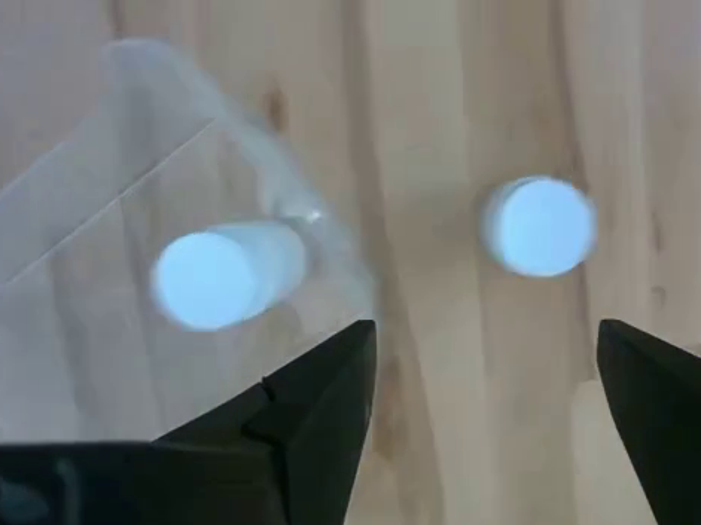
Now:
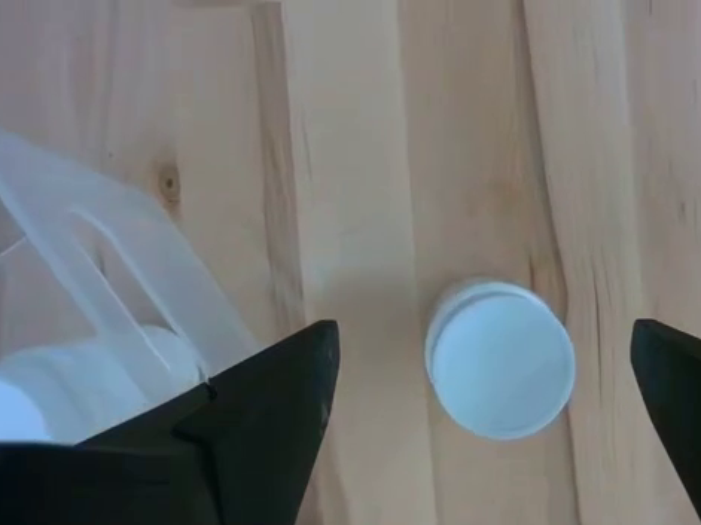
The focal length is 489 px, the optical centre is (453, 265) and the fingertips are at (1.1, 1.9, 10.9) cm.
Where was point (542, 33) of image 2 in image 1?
out of view
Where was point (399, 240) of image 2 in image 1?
[455, 156]
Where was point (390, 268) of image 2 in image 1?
[449, 176]
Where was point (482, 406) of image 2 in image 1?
[529, 252]
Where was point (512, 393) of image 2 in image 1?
[549, 243]
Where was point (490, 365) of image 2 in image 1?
[534, 226]
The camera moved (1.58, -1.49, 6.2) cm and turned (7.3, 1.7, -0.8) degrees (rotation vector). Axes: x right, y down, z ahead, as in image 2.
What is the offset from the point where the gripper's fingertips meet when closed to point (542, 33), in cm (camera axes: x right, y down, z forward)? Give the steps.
Match in image 1: out of view, so can't triangulate
Estimated depth: about 19.2 cm
Right of the camera = (x - centre x) * depth / focal length = (542 - 453) * 19.2 / 489 = 3.5 cm
Down from the camera = (y - centre y) * depth / focal length = (33 - 265) * 19.2 / 489 = -9.1 cm
From the fingertips = (right, down, depth) - fingertips = (3.5, -9.1, 19.2) - (1.1, 1.9, 10.9) = (2.4, -11.0, 8.3) cm
Would closing now pinch that exact spot? no
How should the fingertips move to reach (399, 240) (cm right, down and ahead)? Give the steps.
Match in image 1: (455, 156)
Lens distortion: small
Corrected for the turn = (455, 156) rotated by (-7.3, -1.7, 0.8) degrees = (442, 220)
Disparity in x = 442 - 399 = 43 px
Pixels from centre = 442 - 453 = -11 px
Depth = (focal length * move right - pixels from centre * move ahead) / disparity = (489 * 1.58 - (-11) * 6.2) / 43 = (772.62 - (-68.2)) / 43 = 840.82 / 43 = 19.6 cm
Right of the camera = (x - centre x) * depth / focal length = (399 - 453) * 19.6 / 489 = -2.2 cm
Down from the camera = (y - centre y) * depth / focal length = (240 - 265) * 19.6 / 489 = -1.0 cm
From the fingertips = (right, down, depth) - fingertips = (-2.2, -1.0, 19.6) - (1.1, 1.9, 10.9) = (-3.3, -2.9, 8.7) cm
Would closing now pinch that exact spot? no
